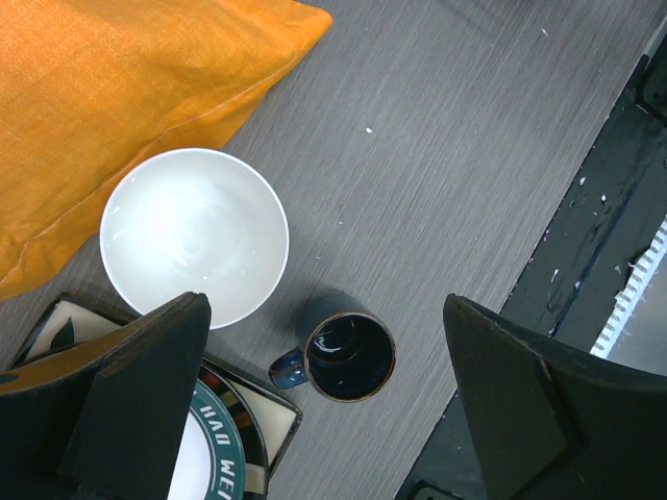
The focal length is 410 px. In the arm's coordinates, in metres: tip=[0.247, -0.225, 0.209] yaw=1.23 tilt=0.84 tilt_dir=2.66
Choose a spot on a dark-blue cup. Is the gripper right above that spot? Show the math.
Dark-blue cup: pixel (344, 353)
Going straight down, the gripper lands at: (292, 262)
Error right in the image ≈ 0.041 m
Error up in the image ≈ -0.073 m
Image right, in the arm's axes = (cos(yaw), sin(yaw)) = (cos(1.23), sin(1.23)) = (0.334, 0.942)
Image up, in the arm's axes = (-sin(yaw), cos(yaw)) = (-0.942, 0.334)
Move = error right × image right + error up × image up = 0.041 × (0.334, 0.942) + (-0.073) × (-0.942, 0.334) = (0.082, 0.014) m
Target = tip + move = (0.247, -0.225) + (0.082, 0.014) = (0.329, -0.211) m
Distance to move = √(0.082² + 0.014²) = 0.083 m
Lined up (within 0.02 m)? 0.083 ≥ 0.02, so no
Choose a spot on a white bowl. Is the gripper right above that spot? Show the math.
White bowl: pixel (195, 223)
Going straight down, the gripper lands at: (292, 262)
Error right in the image ≈ -0.074 m
Error up in the image ≈ 0.032 m
Image right, in the arm's axes = (cos(yaw), sin(yaw)) = (cos(1.23), sin(1.23)) = (0.334, 0.942)
Image up, in the arm's axes = (-sin(yaw), cos(yaw)) = (-0.942, 0.334)
Move = error right × image right + error up × image up = -0.074 × (0.334, 0.942) + 0.032 × (-0.942, 0.334) = (-0.055, -0.059) m
Target = tip + move = (0.247, -0.225) + (-0.055, -0.059) = (0.192, -0.284) m
Distance to move = √((-0.055)² + (-0.059)²) = 0.081 m
Lined up (within 0.02 m)? 0.081 ≥ 0.02, so no
